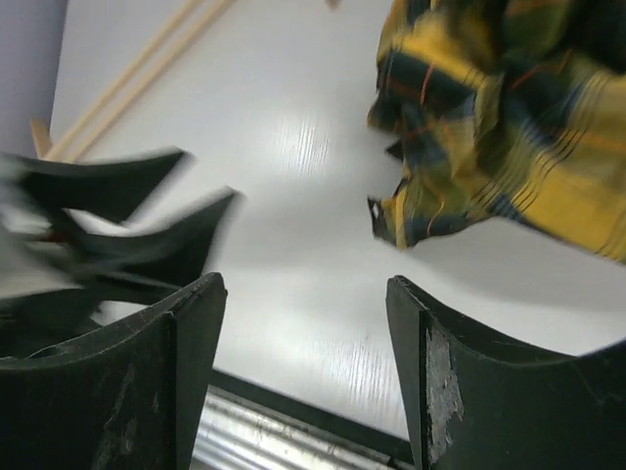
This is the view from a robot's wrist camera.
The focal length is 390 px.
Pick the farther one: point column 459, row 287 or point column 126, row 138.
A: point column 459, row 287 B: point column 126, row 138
B: point column 126, row 138
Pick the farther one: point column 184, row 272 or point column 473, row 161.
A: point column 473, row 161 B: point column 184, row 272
B: point column 184, row 272
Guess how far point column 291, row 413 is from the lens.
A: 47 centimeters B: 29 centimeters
A: 47 centimeters
